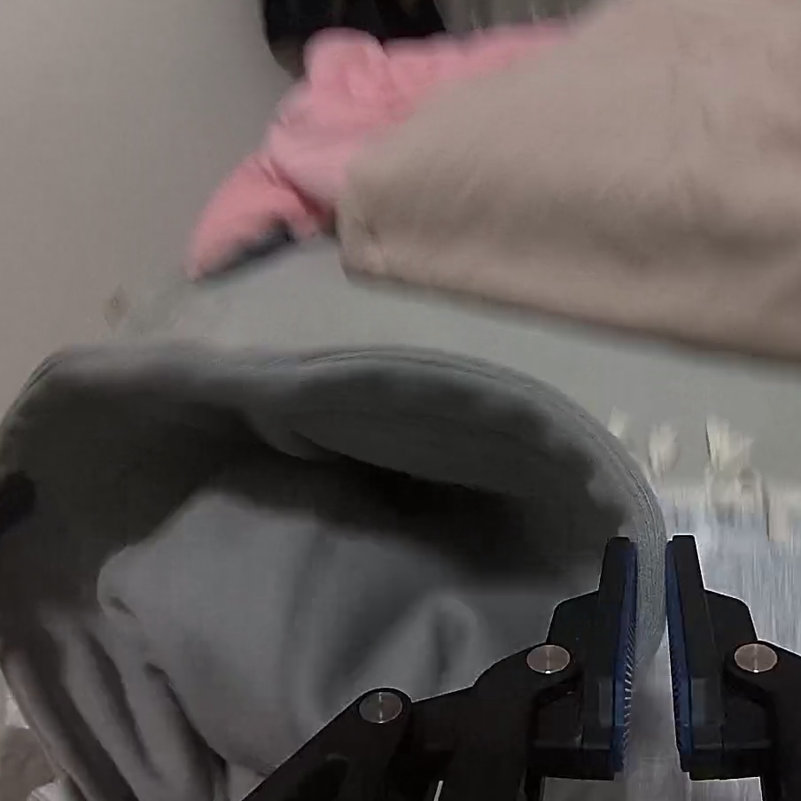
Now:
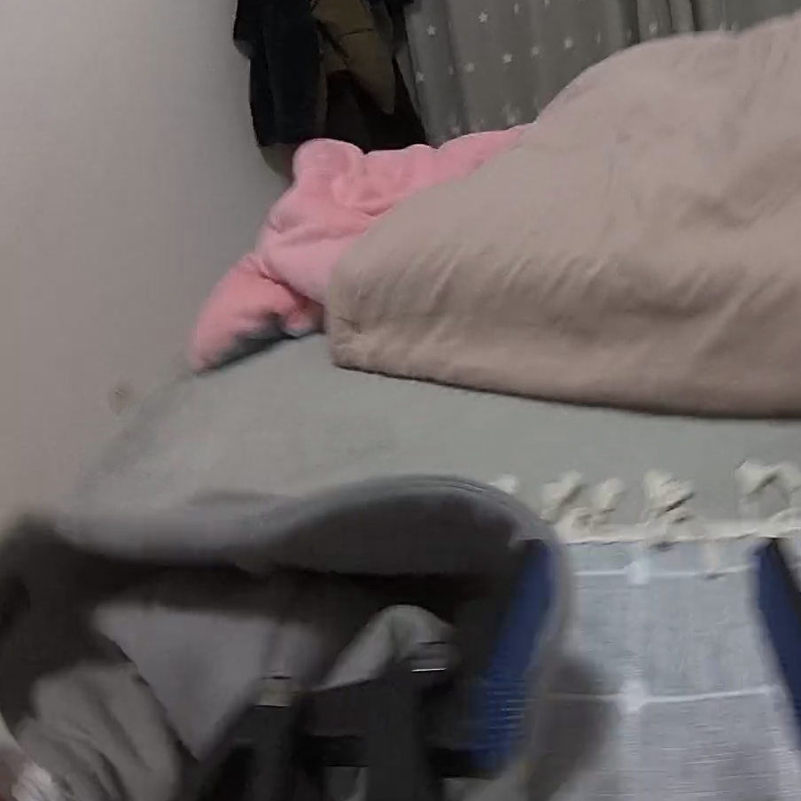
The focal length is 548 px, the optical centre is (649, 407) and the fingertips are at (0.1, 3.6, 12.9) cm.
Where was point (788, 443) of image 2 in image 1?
out of view
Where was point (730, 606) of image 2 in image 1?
out of view
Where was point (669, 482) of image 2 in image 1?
[731, 436]
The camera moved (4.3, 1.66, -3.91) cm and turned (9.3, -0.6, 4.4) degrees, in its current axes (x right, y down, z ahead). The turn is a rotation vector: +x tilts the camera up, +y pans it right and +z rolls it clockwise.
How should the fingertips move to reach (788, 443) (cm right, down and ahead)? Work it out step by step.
In image 1: out of view, so can't triangulate
Depth: about 36.9 cm
Right of the camera: about 9.6 cm
Down from the camera: about 2.5 cm
From the fingertips = (right, down, depth) - fingertips = (9.6, 2.5, 36.9) - (0.1, 3.6, 12.9) = (9.5, -1.1, 24.0) cm
If I closed now, would that point be between the fingertips? no
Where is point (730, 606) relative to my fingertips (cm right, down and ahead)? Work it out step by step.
In image 1: out of view, so can't triangulate
Depth: about 27.6 cm
Right of the camera: about 4.3 cm
Down from the camera: about 10.6 cm
From the fingertips = (right, down, depth) - fingertips = (4.3, 10.6, 27.6) - (0.1, 3.6, 12.9) = (4.2, 7.0, 14.7) cm
If I closed now, would that point be between the fingertips? no
